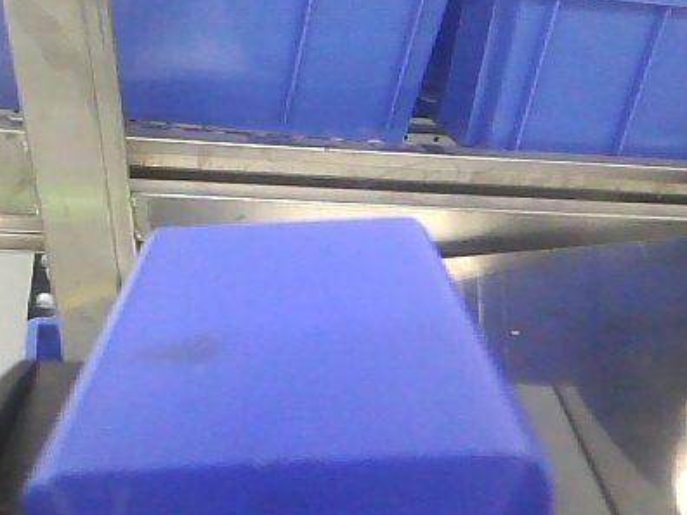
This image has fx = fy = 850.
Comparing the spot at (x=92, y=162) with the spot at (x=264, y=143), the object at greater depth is the spot at (x=264, y=143).
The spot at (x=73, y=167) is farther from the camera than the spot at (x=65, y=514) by 49.9 cm.
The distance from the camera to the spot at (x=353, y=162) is 67.7 cm.
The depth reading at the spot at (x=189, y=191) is 61.2 cm.
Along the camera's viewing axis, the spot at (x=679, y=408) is 52.9 cm out.
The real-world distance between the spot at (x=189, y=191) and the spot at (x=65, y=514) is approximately 55.8 cm.
